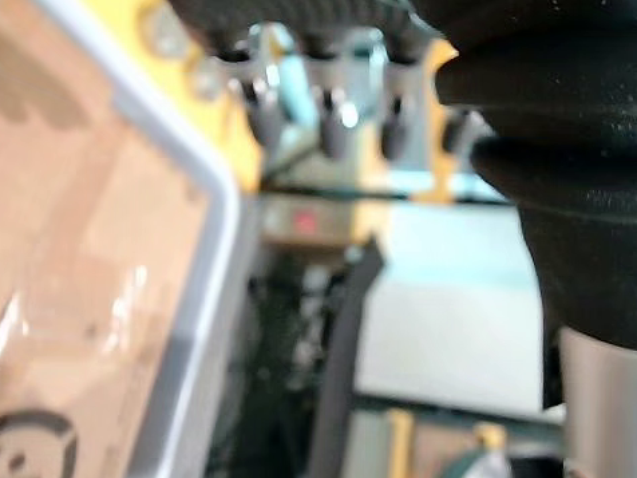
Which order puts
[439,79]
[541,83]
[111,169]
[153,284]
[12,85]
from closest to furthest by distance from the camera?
[541,83] < [439,79] < [12,85] < [111,169] < [153,284]

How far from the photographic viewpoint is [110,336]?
0.281 m

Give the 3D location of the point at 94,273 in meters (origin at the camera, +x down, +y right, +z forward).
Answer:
(0.021, -0.138, 0.260)

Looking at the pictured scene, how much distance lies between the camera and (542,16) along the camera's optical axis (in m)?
0.048

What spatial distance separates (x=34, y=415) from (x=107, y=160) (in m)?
0.150

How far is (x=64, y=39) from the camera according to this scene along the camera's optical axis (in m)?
0.212

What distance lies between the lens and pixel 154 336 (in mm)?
325

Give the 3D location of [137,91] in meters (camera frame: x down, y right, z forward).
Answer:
(-0.106, -0.129, 0.298)

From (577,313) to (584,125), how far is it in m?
0.034

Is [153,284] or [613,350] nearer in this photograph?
[613,350]

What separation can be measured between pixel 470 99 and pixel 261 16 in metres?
0.057

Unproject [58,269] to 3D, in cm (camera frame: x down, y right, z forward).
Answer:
(1.7, -14.3, 23.4)

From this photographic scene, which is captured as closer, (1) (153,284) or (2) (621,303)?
(2) (621,303)

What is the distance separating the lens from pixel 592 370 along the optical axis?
0.068m

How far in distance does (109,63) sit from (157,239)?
0.123 m

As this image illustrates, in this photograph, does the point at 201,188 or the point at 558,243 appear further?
the point at 201,188

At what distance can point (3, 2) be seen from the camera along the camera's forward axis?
182mm

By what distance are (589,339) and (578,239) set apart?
0.021 metres

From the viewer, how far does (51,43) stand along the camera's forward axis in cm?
20.6

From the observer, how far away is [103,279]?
0.268 m

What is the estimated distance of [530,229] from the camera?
65mm

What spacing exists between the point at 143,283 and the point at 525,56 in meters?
0.305

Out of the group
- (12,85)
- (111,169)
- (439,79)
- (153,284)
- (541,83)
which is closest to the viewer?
(541,83)
